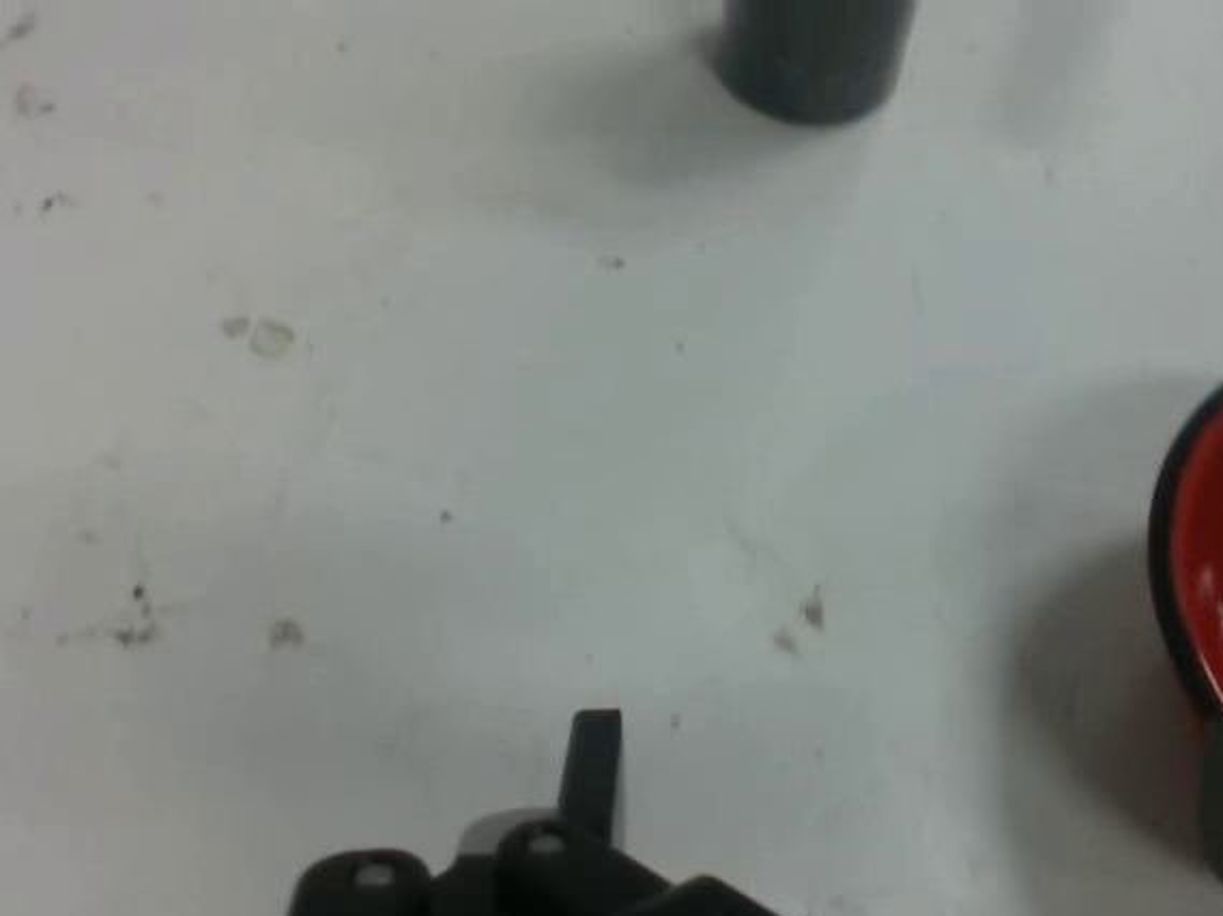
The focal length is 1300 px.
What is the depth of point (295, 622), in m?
0.33
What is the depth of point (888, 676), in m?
0.33
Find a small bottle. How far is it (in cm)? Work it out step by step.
Position in the image: (819, 63)
Edge pixels: (716, 62), (901, 62)
Size in the image = 901 - 716 = 185 px
Real size ~ 6.2 cm
Depth = focal length * real size / size in the image = 1300 * 6.2 / 185 = 43.6 cm
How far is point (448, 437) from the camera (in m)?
0.36
